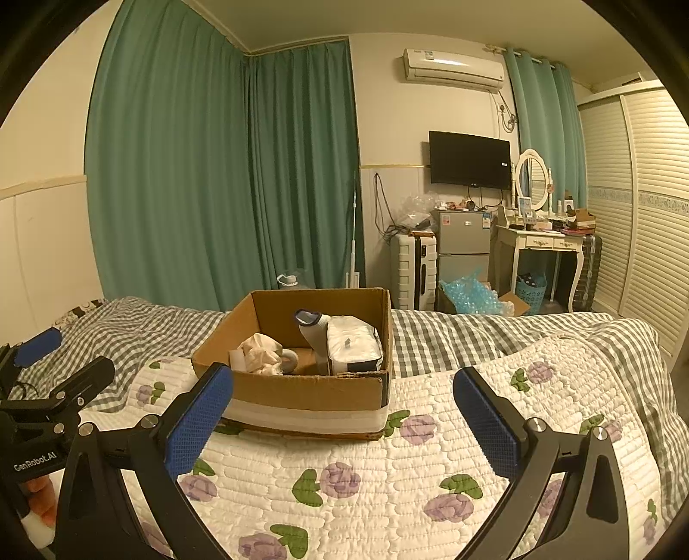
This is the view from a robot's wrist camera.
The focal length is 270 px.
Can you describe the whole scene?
A cardboard box with several items inside sits on a bed covered with a white floral quilt and checked bedding, and black gripper arms with blue pads reach in from the front. Behind the bed are long green curtains, a pale suitcase, a small grey fridge and a wall-mounted television. To the right are a white dressing table with an oval mirror and a white louvred wardrobe.

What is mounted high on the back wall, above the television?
It is a white air conditioner.

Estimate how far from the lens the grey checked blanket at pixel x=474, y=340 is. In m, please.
0.39m

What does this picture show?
It shows an open cardboard box holding a few items on a bed in a bedroom, with black and blue gripper jaws in the foreground.

